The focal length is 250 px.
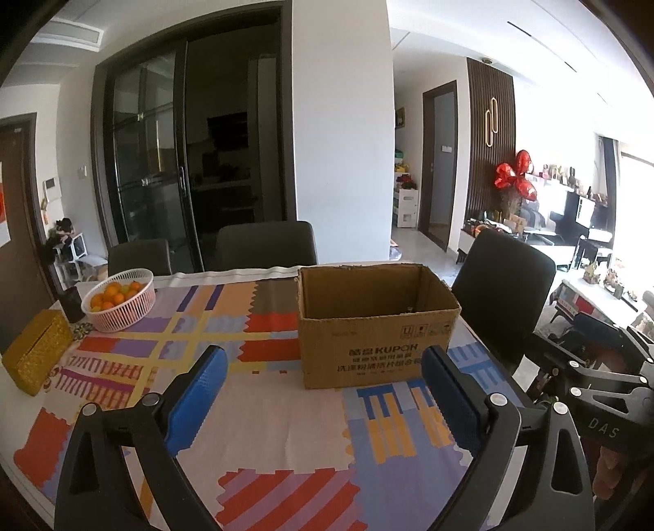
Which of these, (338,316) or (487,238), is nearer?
(338,316)

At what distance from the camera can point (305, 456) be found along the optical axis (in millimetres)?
276

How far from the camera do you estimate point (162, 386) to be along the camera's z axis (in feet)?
1.190

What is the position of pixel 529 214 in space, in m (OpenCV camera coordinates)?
(2.780, -0.859, 2.477)

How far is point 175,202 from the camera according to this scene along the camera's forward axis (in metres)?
1.475

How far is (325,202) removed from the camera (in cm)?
145.6

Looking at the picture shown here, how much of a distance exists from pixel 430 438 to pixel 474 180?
2.613m

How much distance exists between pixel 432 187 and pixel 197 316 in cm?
360.1

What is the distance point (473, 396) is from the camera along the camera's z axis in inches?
2.80

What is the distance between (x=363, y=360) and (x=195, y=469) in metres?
0.297

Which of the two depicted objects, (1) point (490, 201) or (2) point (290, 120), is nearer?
(2) point (290, 120)

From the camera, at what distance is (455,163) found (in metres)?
2.315

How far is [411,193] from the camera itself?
3387 millimetres

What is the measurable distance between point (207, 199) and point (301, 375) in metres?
2.689

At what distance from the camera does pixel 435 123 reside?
9.221 feet

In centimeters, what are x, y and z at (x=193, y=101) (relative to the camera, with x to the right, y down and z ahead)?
(-111.7, -151.8, 154.0)

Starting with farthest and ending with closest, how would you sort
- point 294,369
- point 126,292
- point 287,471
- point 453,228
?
point 453,228 > point 126,292 > point 294,369 > point 287,471
